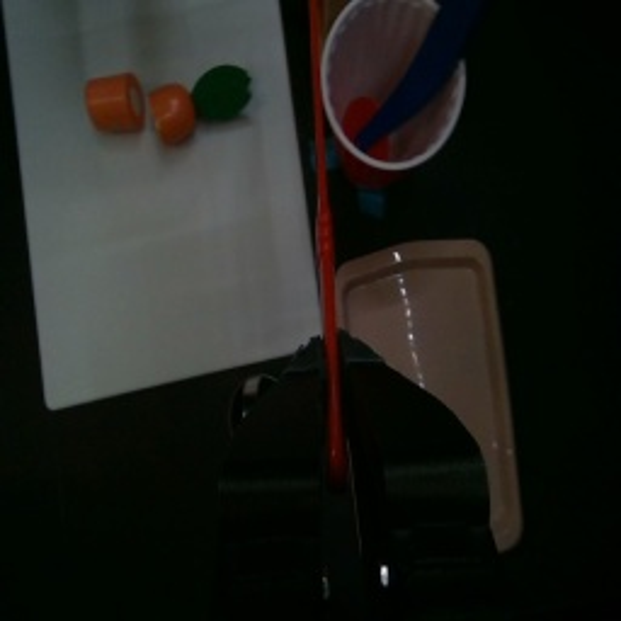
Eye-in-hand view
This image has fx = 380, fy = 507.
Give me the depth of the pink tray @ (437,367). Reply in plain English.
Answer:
The pink tray @ (437,367) has a depth from the camera of 14.5 in.
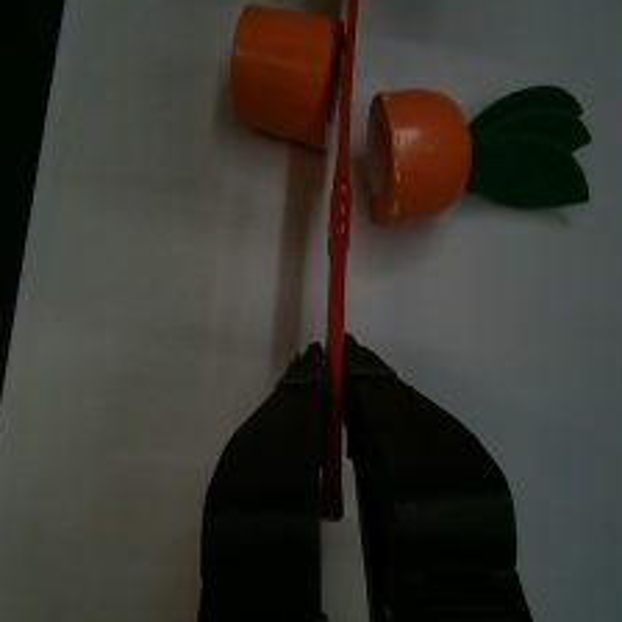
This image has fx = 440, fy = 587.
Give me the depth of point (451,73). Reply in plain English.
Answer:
Point (451,73) has a depth from the camera of 8.2 in.
